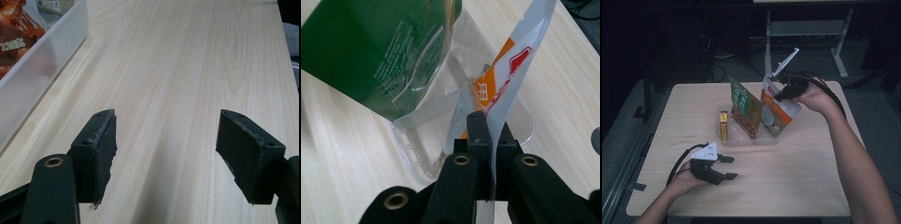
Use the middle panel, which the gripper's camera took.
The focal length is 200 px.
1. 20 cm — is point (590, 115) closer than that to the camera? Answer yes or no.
No.
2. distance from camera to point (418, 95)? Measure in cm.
24
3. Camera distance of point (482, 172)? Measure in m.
0.08
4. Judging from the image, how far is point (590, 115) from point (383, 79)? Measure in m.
0.32
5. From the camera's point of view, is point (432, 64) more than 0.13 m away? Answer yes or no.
Yes.
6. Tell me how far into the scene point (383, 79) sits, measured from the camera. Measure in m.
0.14
